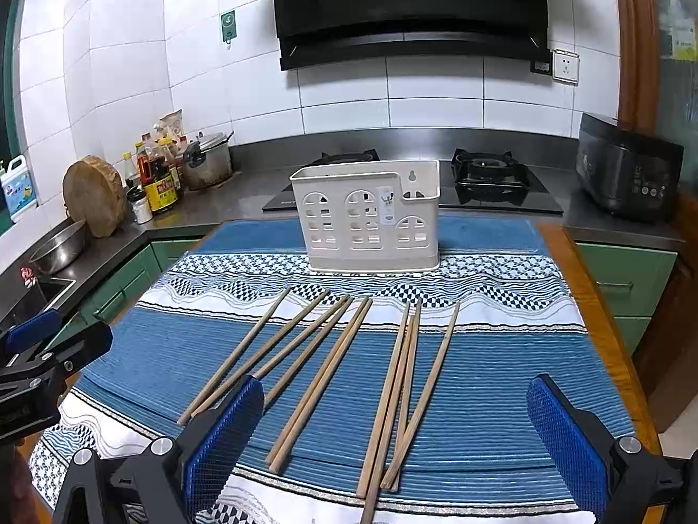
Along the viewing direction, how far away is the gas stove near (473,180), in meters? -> 0.824 m.
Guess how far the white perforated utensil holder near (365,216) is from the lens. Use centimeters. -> 41.1 cm.
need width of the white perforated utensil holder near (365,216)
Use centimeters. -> 18.5 cm.
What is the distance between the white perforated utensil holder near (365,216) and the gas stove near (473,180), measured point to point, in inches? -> 20.6 in.
